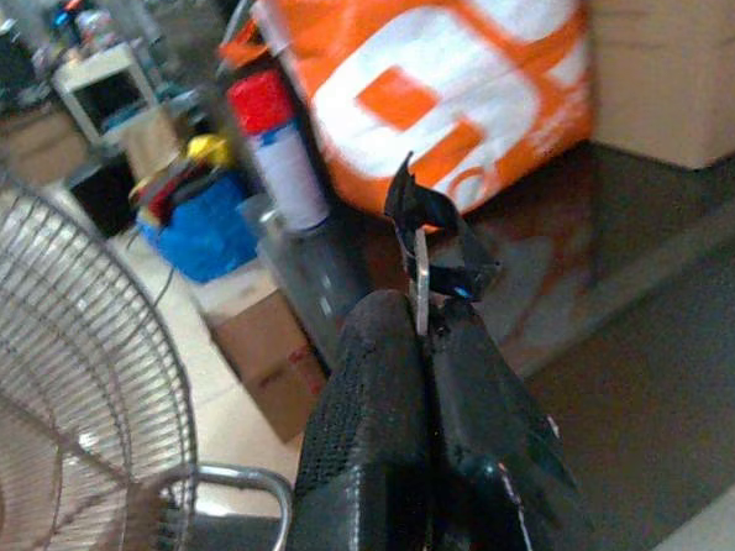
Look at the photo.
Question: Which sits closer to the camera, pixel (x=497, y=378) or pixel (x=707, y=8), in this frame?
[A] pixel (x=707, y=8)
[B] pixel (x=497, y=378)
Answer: B

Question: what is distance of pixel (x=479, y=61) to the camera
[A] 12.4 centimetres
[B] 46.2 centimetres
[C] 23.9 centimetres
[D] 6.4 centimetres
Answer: B

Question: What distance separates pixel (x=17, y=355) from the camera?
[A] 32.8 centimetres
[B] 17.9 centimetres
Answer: A

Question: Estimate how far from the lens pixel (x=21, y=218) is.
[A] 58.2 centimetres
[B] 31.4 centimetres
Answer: B

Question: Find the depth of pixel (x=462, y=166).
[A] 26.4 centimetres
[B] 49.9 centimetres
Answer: B

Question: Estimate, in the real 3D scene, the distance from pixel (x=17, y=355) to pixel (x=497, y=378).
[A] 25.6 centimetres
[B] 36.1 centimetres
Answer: B

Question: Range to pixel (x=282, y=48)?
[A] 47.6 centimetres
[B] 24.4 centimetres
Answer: A

